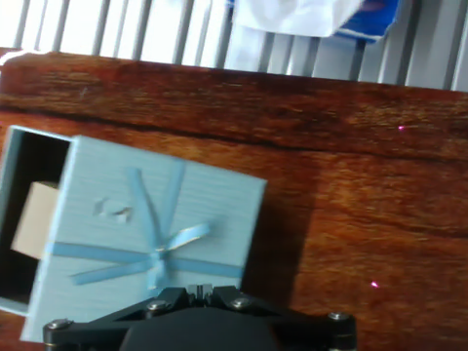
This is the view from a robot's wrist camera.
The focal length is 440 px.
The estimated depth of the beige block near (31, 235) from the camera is 35.8 cm.
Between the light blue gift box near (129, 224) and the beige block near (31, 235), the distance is 9.1 cm.
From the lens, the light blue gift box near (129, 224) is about 32.6 cm away.
